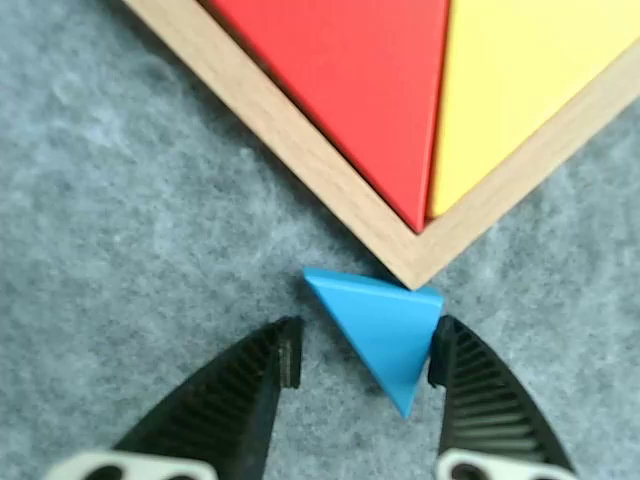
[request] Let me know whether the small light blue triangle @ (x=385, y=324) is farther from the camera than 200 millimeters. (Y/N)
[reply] N
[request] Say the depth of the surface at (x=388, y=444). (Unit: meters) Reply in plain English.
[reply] From the lens, the surface at (x=388, y=444) is about 0.127 meters away.
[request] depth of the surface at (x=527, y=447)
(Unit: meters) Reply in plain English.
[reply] From the lens, the surface at (x=527, y=447) is about 0.079 meters away.
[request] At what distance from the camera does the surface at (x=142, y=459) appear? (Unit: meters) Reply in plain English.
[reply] The surface at (x=142, y=459) has a depth from the camera of 0.072 meters.
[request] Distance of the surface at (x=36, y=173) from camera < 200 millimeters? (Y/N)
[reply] Y
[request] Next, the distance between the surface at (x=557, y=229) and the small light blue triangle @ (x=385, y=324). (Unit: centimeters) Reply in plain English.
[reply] The surface at (x=557, y=229) and the small light blue triangle @ (x=385, y=324) sit about 5.0 centimeters from each other.
